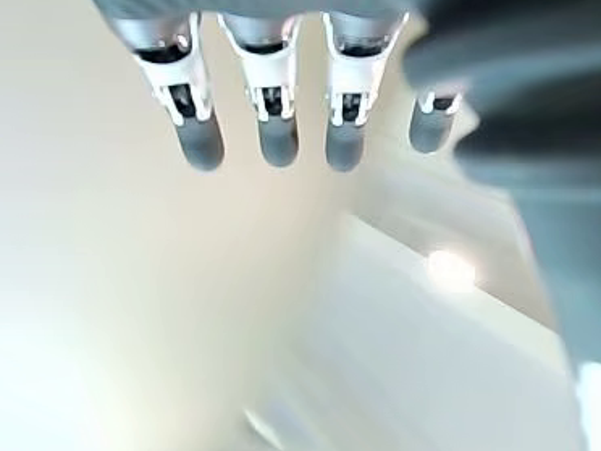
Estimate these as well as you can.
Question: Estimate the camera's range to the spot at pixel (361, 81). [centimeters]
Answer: 15.5

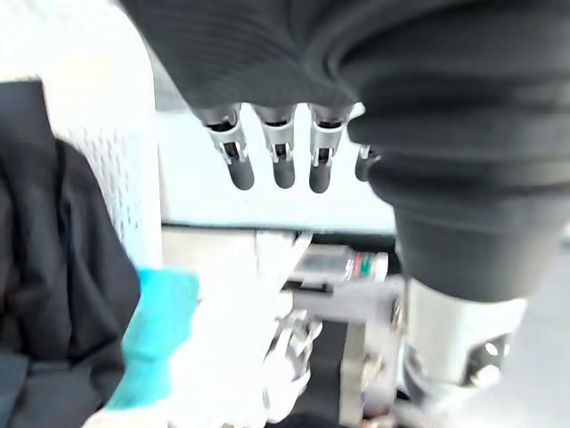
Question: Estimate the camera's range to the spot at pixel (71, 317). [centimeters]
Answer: 15.7

